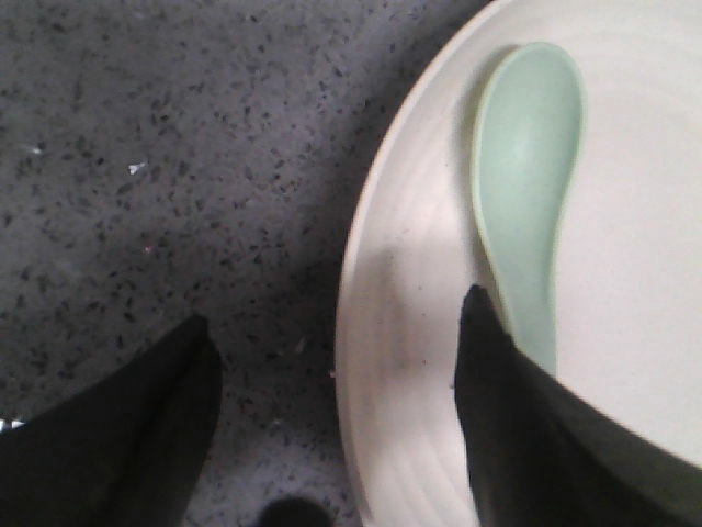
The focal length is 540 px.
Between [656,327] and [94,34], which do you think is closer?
[94,34]

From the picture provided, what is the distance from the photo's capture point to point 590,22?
0.172 meters

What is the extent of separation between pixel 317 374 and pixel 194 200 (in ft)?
0.203

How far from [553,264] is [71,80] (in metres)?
0.150

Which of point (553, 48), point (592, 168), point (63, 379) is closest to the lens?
point (63, 379)

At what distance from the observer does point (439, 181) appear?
166 mm

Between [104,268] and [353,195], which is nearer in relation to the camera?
[104,268]

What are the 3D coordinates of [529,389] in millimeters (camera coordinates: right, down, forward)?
(29, 24, 88)

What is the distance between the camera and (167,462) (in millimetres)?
87

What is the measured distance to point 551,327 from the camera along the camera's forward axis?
0.173 meters

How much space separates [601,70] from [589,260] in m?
0.065

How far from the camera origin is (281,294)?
15.7 centimetres

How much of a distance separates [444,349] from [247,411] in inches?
2.44

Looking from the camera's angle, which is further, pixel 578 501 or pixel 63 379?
pixel 63 379

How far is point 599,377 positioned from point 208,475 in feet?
0.439

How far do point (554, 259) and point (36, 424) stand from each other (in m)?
0.148

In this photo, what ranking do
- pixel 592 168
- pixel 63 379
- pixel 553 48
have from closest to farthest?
pixel 63 379, pixel 553 48, pixel 592 168

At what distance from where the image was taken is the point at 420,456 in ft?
0.544

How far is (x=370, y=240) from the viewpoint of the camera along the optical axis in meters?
0.144

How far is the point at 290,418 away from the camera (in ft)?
0.513

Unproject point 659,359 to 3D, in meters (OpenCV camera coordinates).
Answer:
(0.113, 0.044, 0.199)

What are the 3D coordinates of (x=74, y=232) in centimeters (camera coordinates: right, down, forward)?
(-7.2, -0.2, 14.1)

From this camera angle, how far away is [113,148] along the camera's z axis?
145 millimetres
